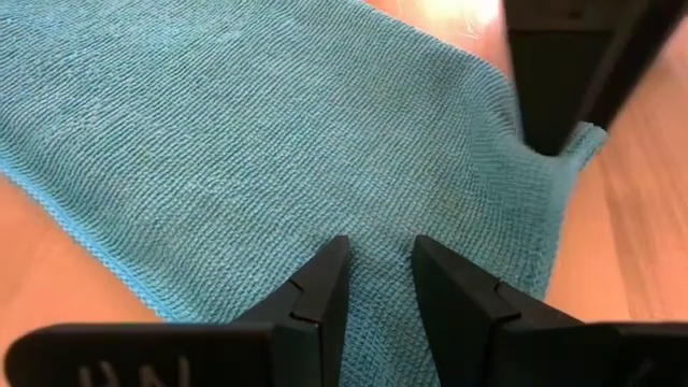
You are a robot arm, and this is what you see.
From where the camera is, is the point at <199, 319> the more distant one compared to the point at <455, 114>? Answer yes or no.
no
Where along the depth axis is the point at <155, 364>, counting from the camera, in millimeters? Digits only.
36
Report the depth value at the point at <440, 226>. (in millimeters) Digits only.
113
